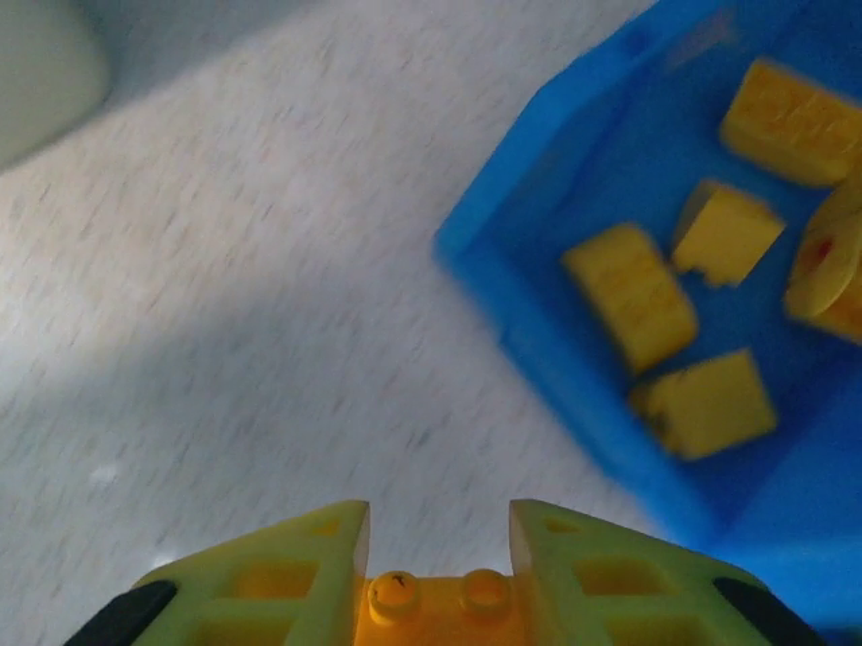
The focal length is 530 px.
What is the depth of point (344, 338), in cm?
23.9
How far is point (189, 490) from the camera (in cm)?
22.8
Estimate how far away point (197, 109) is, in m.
0.256
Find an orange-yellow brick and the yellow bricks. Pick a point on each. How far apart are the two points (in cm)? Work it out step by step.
Orange-yellow brick: pixel (438, 598), depth ~ 7.9 cm
Yellow bricks: pixel (633, 298), depth ~ 21.7 cm
Offset in the image plane ~ 9.8 cm
Depth offset = 21.7 - 7.9 = 13.8 cm
Straight-line distance = sqrt(offset in the image plane**2 + depth offset**2) = sqrt(9.8**2 + 13.8**2) = 16.9 cm
